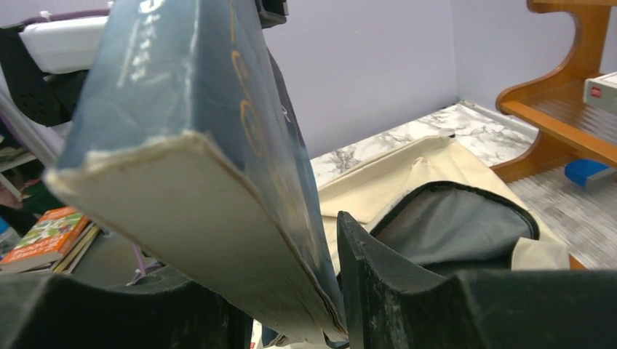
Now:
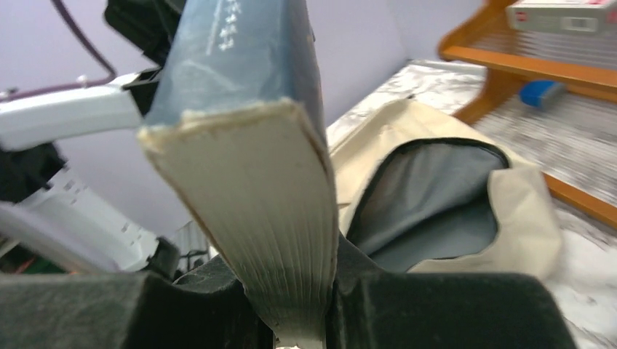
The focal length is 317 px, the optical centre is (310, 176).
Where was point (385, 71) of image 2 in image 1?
[432, 104]
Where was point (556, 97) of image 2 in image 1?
[604, 183]
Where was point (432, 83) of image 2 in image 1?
[477, 130]
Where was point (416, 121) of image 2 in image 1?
[452, 163]
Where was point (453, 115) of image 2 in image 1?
[491, 167]
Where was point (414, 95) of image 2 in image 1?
[455, 136]
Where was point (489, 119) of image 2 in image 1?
[526, 183]
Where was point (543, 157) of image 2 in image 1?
[573, 238]
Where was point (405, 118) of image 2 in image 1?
[442, 156]
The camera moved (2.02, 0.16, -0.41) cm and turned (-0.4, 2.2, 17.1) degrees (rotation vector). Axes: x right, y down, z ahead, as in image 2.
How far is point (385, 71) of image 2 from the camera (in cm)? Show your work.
Same point in image 1: (432, 104)
Lens distortion: small
Corrected for the turn = (432, 104) rotated by (0.4, -2.2, -17.1) degrees = (392, 72)
Parallax in x = 392 − 385 = 7 px, too small to triangulate
Depth by eye ≈ 91.9 cm
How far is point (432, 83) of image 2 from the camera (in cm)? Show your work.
Same point in image 1: (477, 130)
Lens distortion: small
Corrected for the turn = (477, 130) rotated by (0.4, -2.2, -17.1) degrees = (441, 84)
Parallax in x = 441 − 432 = 9 px, too small to triangulate
Depth by eye ≈ 74.0 cm
